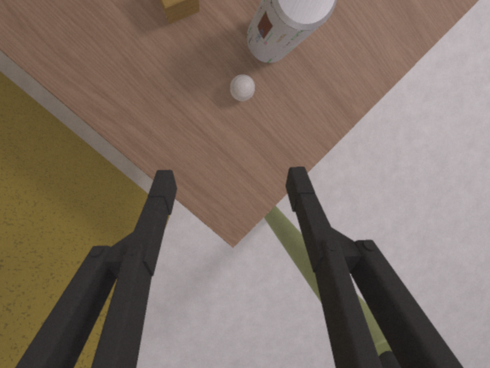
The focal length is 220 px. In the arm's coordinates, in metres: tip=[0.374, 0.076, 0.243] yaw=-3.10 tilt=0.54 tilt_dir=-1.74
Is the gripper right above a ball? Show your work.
Ball: at (242, 87)
Spot straight below the gripper: (213, 146)
Error right in the image ≈ 0.040 m
Error up in the image ≈ 0.080 m
Image right, in the arm's axes = (cos(yaw), sin(yaw)) = (cos(-3.10), sin(-3.10)) = (-0.999, -0.042)
Image up, in the arm's axes = (-sin(yaw), cos(yaw)) = (0.042, -0.999)
Move = error right × image right + error up × image up = 0.040 × (-0.999, -0.042) + 0.080 × (0.042, -0.999) = (-0.037, -0.082) m
Goal = tip + move = (0.374, 0.076) + (-0.037, -0.082) = (0.337, -0.006) m
Length of the move = √((-0.037)² + (-0.082)²) = 0.090 m
Lined up (within 0.02 m)? 0.090 ≥ 0.02, so no
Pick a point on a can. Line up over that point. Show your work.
Can: at (291, 8)
Spot straight below the gripper: (213, 146)
Error right in the image ≈ 0.072 m
Error up in the image ≈ 0.136 m
Image right, in the arm's axes = (cos(yaw), sin(yaw)) = (cos(-3.10), sin(-3.10)) = (-0.999, -0.042)
Image up, in the arm's axes = (-sin(yaw), cos(yaw)) = (0.042, -0.999)
Move = error right × image right + error up × image up = 0.072 × (-0.999, -0.042) + 0.136 × (0.042, -0.999) = (-0.066, -0.139) m
Goal = tip + move = (0.374, 0.076) + (-0.066, -0.139) = (0.308, -0.063) m
Length of the move = √((-0.066)² + (-0.139)²) = 0.154 m
Lined up already (within 0.02 m)? 0.154 ≥ 0.02, so no
